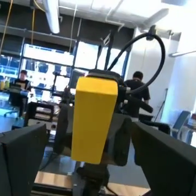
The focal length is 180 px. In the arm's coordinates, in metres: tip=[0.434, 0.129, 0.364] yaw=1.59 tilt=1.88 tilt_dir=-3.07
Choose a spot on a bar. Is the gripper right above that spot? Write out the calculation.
Bar: pixel (93, 117)
Spot straight below the gripper: (88, 130)
Gap right in the picture ≈ 0.002 m
Gap up in the picture ≈ 0.005 m
Picture right, in the arm's axes = (cos(yaw), sin(yaw)) = (cos(1.59), sin(1.59)) = (-0.019, 1.000)
Picture up, in the arm's axes = (-sin(yaw), cos(yaw)) = (-1.000, -0.019)
Move = gap right · picture right + gap up · picture up = 0.002 · (-0.019, 1.000) + 0.005 · (-1.000, -0.019) = (-0.005, 0.002) m
Goal = tip + move = (0.434, 0.129) + (-0.005, 0.002) = (0.429, 0.131) m
Distance to move = √((-0.005)² + 0.002²) = 0.005 m
Lined up (within 0.02 m)? 0.005 < 0.02, so yes
